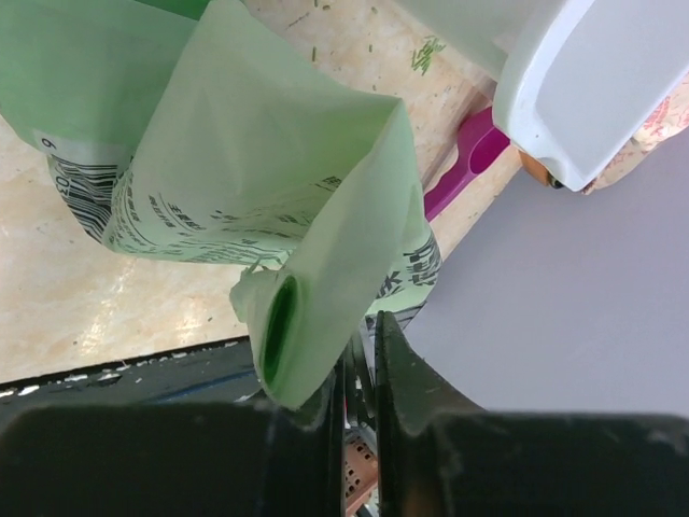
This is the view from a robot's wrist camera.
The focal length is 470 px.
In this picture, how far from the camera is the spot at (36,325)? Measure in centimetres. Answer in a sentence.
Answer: The range from the camera to the spot at (36,325) is 29.2 centimetres.
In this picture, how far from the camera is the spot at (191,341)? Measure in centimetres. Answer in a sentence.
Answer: The range from the camera to the spot at (191,341) is 43.0 centimetres.
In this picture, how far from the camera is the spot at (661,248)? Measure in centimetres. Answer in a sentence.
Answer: The range from the camera to the spot at (661,248) is 73.3 centimetres.
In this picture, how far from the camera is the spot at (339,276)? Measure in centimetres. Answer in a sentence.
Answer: The range from the camera to the spot at (339,276) is 8.1 centimetres.
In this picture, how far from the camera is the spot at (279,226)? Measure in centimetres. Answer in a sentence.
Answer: The range from the camera to the spot at (279,226) is 13.5 centimetres.
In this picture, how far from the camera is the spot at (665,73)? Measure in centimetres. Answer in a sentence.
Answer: The range from the camera to the spot at (665,73) is 37.2 centimetres.
